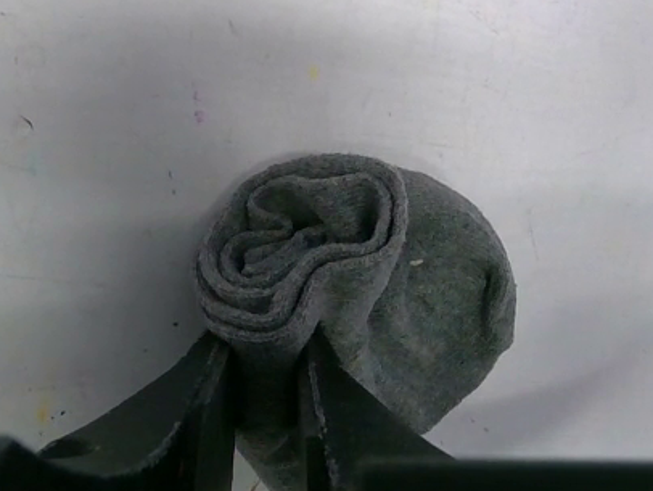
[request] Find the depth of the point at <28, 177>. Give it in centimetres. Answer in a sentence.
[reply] In this image, the depth of the point at <28, 177> is roughly 12.3 cm.
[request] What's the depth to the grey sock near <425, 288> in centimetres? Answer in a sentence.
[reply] From the lens, the grey sock near <425, 288> is about 17.3 cm away.
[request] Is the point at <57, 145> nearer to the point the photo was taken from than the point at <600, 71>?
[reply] yes
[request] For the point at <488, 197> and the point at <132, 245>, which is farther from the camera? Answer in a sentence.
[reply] Of the point at <488, 197> and the point at <132, 245>, the one sitting further away is the point at <488, 197>.
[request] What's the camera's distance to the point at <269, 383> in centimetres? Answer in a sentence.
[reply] The camera is separated from the point at <269, 383> by 13.3 cm.
